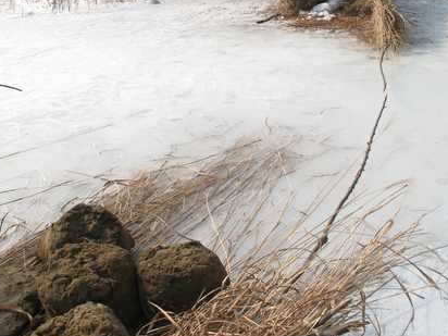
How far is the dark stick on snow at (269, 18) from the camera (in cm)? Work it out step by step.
Endpoints: (255, 22), (280, 14)
Actual size ≈ 29.0 cm
Size in the image = √((280 − 255)² + (22 − 14)²) = 26 px
Focal length ≈ 480 px
Depth = focal length × actual size ÷ size in the image = 480 × 29.0 ÷ 26 = 535.4 cm
